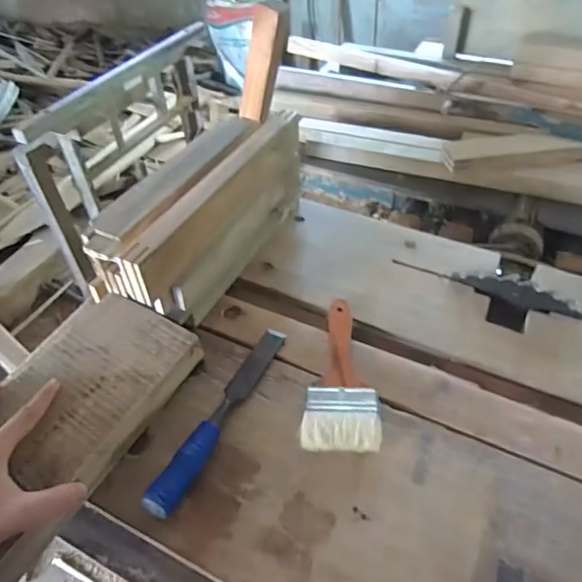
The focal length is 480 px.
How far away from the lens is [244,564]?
42.6cm

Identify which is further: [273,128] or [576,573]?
[273,128]

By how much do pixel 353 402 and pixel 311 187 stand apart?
1.869ft

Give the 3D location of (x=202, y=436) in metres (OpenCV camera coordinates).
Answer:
(-0.083, 0.136, 0.475)

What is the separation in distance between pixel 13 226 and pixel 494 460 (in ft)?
6.569

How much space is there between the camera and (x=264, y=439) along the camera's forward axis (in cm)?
48.7

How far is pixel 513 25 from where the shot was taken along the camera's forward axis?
1.056 meters

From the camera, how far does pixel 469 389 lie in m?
0.513

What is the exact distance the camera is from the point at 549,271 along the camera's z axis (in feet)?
2.062

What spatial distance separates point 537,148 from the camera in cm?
82.6

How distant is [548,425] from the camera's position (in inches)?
18.98

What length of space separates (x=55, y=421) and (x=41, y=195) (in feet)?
3.609

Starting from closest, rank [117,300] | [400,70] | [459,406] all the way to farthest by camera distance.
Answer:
[459,406], [117,300], [400,70]

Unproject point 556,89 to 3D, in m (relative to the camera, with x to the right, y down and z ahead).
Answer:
(0.573, -0.433, 0.980)

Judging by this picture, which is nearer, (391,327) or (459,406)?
(459,406)

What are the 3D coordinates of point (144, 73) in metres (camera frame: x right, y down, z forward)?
(-0.453, -0.677, 1.440)

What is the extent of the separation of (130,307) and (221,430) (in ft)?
0.553

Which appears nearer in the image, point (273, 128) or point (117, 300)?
point (117, 300)

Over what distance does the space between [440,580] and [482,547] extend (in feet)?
0.151

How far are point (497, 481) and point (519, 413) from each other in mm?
77

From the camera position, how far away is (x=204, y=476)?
18.08 inches

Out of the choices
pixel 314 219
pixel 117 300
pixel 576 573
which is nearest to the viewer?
pixel 576 573

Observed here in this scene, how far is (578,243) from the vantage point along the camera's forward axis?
0.801 metres
